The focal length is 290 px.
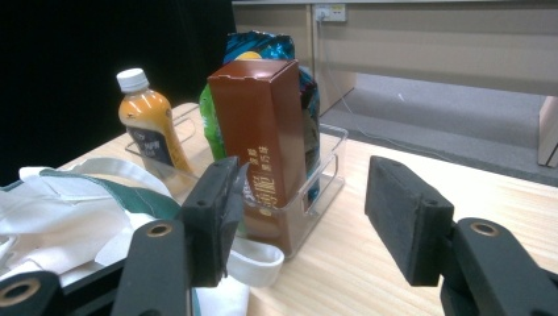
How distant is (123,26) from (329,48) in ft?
3.31

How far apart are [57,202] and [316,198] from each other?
0.27 metres

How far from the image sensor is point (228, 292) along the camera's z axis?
0.746 feet

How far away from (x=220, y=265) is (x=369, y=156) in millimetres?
388

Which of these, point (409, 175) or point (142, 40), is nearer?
point (409, 175)

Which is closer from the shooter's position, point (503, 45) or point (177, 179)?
point (177, 179)

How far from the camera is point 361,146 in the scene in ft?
1.48

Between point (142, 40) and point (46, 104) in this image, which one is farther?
point (142, 40)

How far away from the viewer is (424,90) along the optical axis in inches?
80.05

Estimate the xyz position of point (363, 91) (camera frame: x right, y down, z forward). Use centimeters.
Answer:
(62.9, -49.5, 211.1)

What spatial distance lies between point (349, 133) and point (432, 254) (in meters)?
1.66

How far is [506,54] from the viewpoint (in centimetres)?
115.2

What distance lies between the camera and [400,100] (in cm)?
193.9

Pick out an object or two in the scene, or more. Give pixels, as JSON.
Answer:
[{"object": "clear tray", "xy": [329, 158]}]

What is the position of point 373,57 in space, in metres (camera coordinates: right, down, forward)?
(0.483, -0.518, 1.461)

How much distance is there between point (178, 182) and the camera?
34.4cm

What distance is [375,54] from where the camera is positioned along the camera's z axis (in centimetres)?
144.5

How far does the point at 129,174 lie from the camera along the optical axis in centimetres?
35.2
